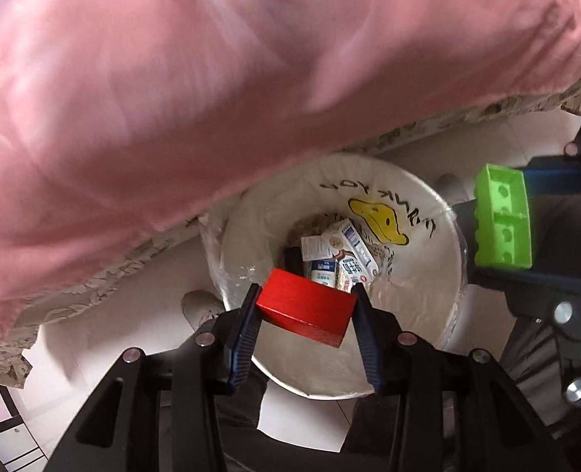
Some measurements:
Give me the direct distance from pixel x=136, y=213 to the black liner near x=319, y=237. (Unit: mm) can't see any black liner
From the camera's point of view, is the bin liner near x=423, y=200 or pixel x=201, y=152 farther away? the bin liner near x=423, y=200
